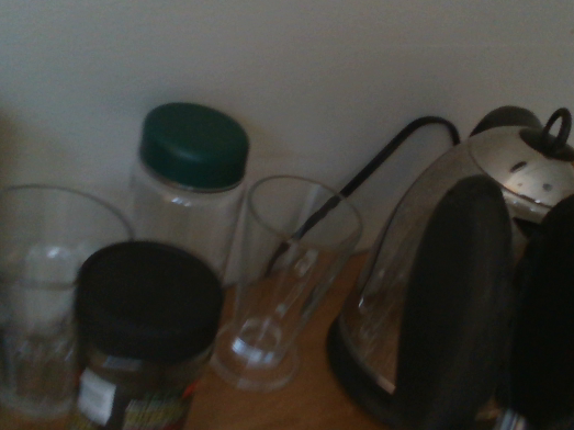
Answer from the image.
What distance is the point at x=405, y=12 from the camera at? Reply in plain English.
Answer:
That's 46.1 cm.
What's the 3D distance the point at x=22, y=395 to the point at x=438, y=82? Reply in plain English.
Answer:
Close to 37.2 cm.
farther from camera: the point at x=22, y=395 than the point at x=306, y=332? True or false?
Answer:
false
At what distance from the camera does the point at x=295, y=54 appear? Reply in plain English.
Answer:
42.6 cm, roughly.
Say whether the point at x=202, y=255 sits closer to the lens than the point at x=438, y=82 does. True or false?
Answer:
true
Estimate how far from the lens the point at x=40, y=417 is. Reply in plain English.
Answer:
It's 37.3 cm away.
